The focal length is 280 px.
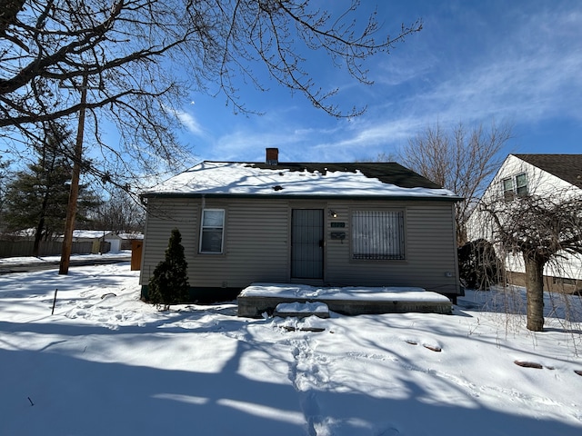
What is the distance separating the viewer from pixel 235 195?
25.2ft

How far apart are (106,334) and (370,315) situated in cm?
430

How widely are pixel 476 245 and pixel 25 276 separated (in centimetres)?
1548

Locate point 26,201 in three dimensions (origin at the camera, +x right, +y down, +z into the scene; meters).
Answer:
(-23.06, -1.47, 24.81)

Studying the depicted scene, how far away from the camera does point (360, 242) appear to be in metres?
7.74

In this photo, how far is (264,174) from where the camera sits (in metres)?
9.54

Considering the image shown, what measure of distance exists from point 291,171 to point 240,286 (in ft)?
14.5

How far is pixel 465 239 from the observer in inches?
639

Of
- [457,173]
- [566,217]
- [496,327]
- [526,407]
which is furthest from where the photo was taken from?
[457,173]

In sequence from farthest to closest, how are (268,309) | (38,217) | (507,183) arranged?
(38,217) → (507,183) → (268,309)

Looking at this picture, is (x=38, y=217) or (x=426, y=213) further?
(x=38, y=217)

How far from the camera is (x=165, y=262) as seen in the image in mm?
6410

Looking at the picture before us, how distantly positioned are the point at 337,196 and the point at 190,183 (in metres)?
4.44

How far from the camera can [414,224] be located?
300 inches

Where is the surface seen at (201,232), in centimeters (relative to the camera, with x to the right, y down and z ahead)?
(-248, 39, 787)

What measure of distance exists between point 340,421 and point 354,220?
19.3ft

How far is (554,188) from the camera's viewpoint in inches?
148

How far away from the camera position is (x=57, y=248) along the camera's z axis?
99.5ft

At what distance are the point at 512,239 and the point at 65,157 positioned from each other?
711 centimetres

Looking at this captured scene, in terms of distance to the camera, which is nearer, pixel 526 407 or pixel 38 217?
pixel 526 407

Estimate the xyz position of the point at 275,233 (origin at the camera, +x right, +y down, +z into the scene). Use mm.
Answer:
(-436, 436, 7781)

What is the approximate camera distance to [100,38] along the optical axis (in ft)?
15.7
